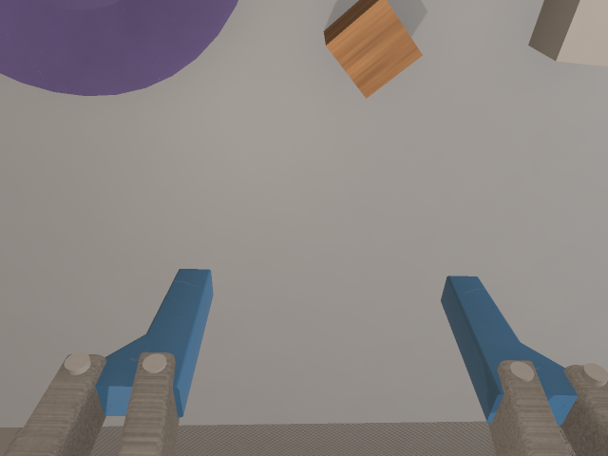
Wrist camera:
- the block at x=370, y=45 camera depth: 252 millimetres.
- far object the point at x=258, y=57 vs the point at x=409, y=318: The point at x=409, y=318.
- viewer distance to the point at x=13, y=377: 480 millimetres.
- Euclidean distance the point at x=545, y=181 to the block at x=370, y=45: 186 millimetres.
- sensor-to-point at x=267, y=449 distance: 1685 millimetres.
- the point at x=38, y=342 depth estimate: 449 millimetres.
